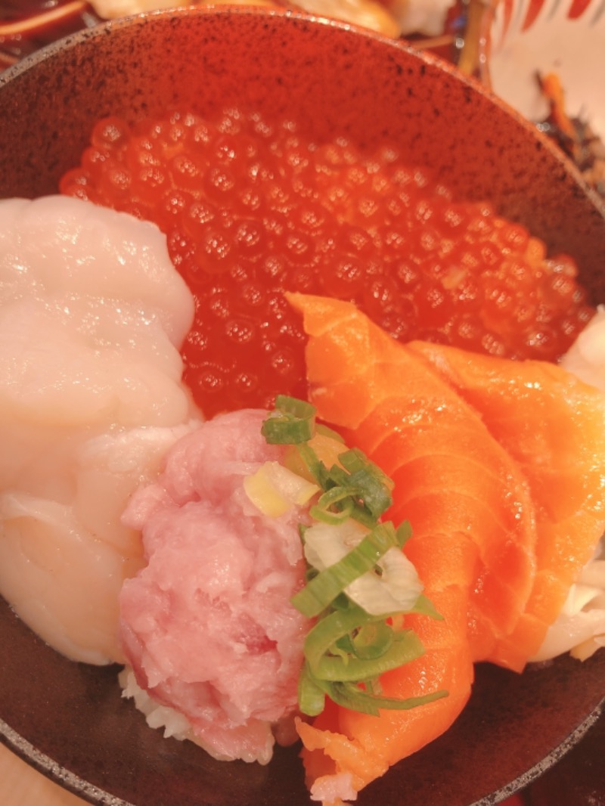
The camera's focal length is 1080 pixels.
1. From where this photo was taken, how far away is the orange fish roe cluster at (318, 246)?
21.4 cm.
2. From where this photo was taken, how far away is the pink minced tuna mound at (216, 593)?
16.8 cm.
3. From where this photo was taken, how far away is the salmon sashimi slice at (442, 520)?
18.5 cm.
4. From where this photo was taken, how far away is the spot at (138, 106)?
21.9 cm.
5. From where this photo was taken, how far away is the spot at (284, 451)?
17.9 cm.
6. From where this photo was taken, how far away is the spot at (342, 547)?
16.6 cm.
